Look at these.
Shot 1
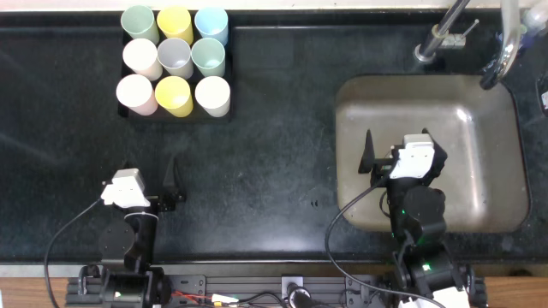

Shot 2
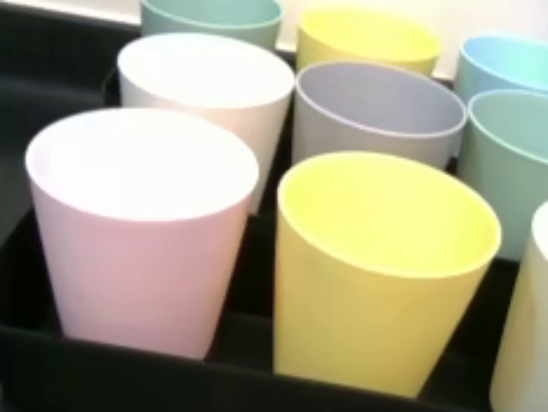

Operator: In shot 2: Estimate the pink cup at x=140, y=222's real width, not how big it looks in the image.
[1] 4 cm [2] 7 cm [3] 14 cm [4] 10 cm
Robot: 2
